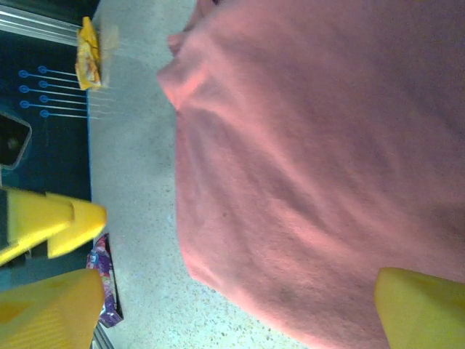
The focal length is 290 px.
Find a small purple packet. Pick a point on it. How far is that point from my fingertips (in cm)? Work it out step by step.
Where the fingertips would meet: pixel (237, 283), depth ≈ 9.3 cm
Small purple packet: pixel (99, 258), depth ≈ 53.8 cm
Ahead = object depth - fingertip depth = 53.8 - 9.3 = 44.5 cm
Right of the fingertips ≈ -25.7 cm
Down from the fingertips ≈ 12.0 cm
Straight-line distance = √(ahead² + right² + down²) = √(44.5² + (-25.7)² + 12.0²) = 52.8 cm
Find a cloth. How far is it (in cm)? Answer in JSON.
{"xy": [320, 109], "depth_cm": 14.9}
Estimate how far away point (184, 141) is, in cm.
25.5
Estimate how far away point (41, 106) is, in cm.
69.6
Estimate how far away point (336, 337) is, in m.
0.133
